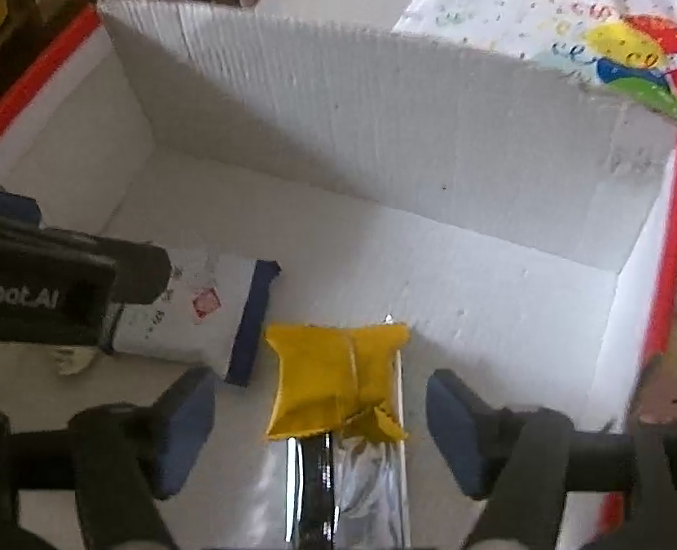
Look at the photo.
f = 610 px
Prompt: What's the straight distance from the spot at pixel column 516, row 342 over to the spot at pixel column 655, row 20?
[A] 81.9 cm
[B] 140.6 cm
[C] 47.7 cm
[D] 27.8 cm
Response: D

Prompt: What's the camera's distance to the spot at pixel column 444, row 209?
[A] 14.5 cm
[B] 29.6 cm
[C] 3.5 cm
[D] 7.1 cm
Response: B

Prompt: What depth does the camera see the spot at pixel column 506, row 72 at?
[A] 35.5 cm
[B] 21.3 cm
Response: B

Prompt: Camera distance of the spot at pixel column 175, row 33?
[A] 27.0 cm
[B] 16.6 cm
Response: A

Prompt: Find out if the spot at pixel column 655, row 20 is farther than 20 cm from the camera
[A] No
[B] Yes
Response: B

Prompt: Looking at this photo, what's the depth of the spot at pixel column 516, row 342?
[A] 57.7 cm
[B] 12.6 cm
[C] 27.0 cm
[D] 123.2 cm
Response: C

